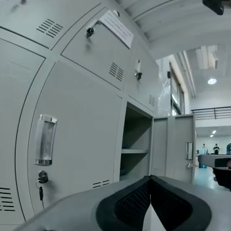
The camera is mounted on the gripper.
Which is farther from the spot the photo was taken from, the closed lockers @ (78, 131) or the open door @ (171, 147)?
1) the open door 2) the closed lockers
Answer: 1
Taking 200 mm as the threshold, is pixel (75, 128) beyond it from the camera?
1) No 2) Yes
Answer: 2
Need the farther of pixel (229, 138) and pixel (150, 50) from the camera.
1) pixel (150, 50) 2) pixel (229, 138)
Answer: 2
How far does pixel (91, 197) lie from the point of view of this shot?
1) 37 mm 2) 23 mm 3) 62 mm
Answer: 3
What's the distance from my viewpoint to pixel (76, 167)?
1) 404 mm 2) 1116 mm 3) 243 mm 4) 671 mm
Answer: 3
Pixel (131, 90) is how far from the camera?
1) 948 mm 2) 446 mm
Answer: 2
How far is pixel (131, 88) from me, looking through this camera?
1) 854 mm 2) 452 mm
Answer: 2
